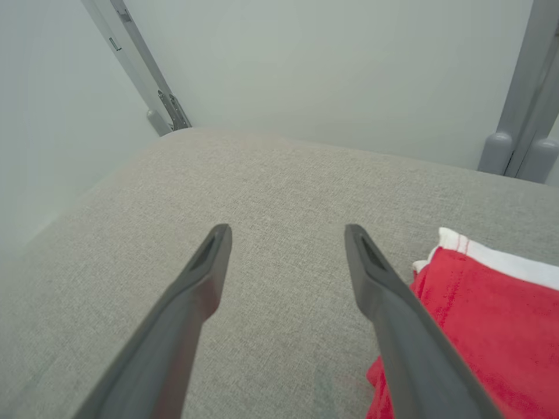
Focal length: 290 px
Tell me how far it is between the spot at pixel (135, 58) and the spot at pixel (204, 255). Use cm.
I get 102.6 centimetres.
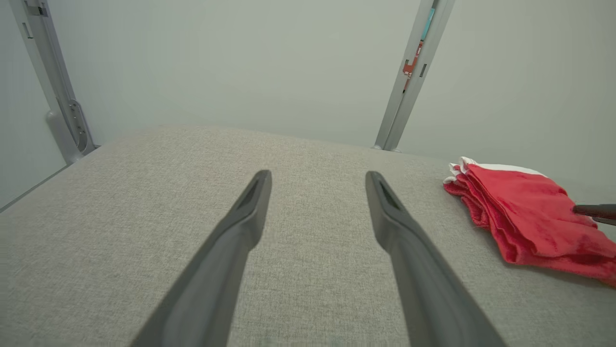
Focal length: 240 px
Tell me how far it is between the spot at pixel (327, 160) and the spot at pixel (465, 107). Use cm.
I get 55.6 centimetres.
